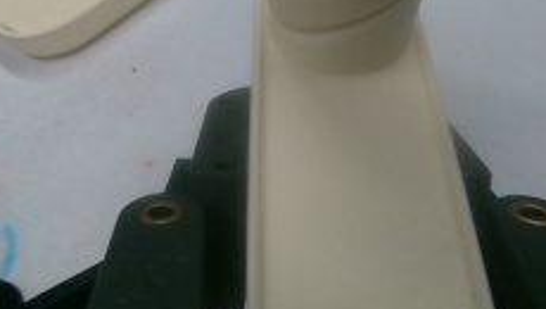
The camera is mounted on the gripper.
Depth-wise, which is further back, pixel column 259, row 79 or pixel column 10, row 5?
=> Pixel column 10, row 5.
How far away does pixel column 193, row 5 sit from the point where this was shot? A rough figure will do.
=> About 28 cm.
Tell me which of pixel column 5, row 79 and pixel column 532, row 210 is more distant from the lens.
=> Pixel column 5, row 79.
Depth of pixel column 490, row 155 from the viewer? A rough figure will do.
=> About 19 cm.
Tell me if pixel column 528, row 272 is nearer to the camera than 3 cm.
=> No.
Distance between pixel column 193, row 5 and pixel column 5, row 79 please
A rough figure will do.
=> About 11 cm.
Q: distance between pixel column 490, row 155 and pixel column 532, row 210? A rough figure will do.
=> About 12 cm.
